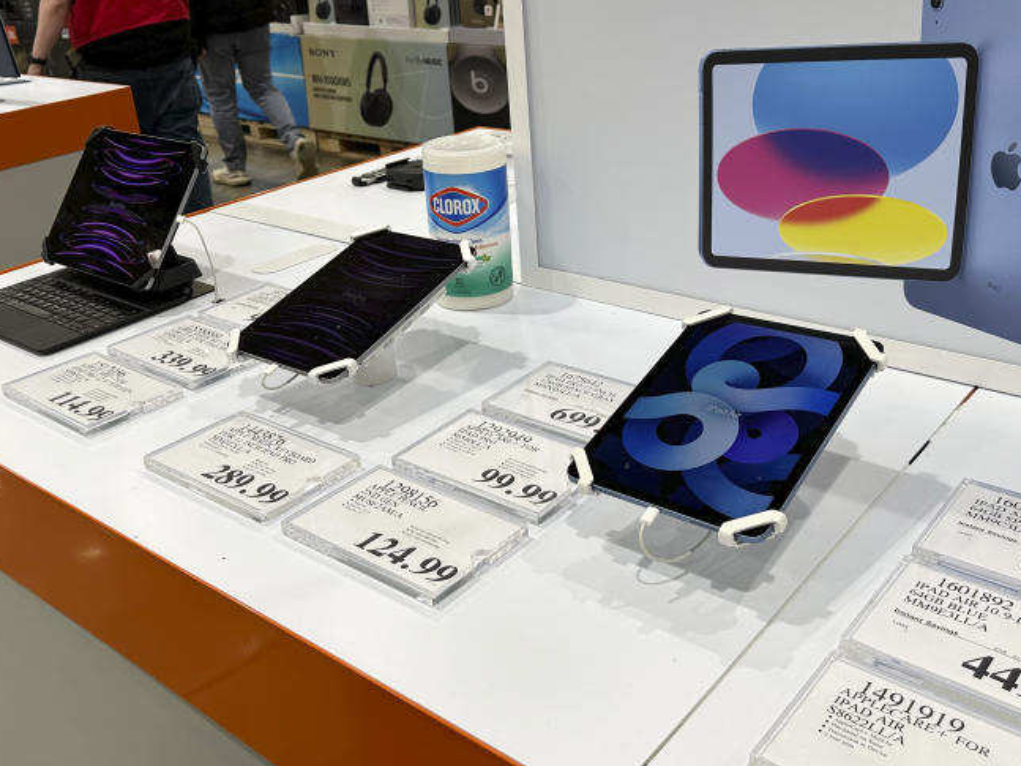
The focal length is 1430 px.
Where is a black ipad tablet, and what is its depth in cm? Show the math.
Position in the image: (729, 419)
Endpoints: (597, 488), (862, 346)
Apparent size = √((862 - 597)² + (488 - 346)²) = 301 px
True size ≈ 19.5 cm
Depth = focal length × true size / apparent size = 1430 × 19.5 / 301 = 92.6 cm
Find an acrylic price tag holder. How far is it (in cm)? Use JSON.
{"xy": [1013, 657], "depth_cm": 81.4}
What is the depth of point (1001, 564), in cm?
86.8
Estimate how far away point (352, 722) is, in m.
0.853
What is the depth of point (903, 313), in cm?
104.6
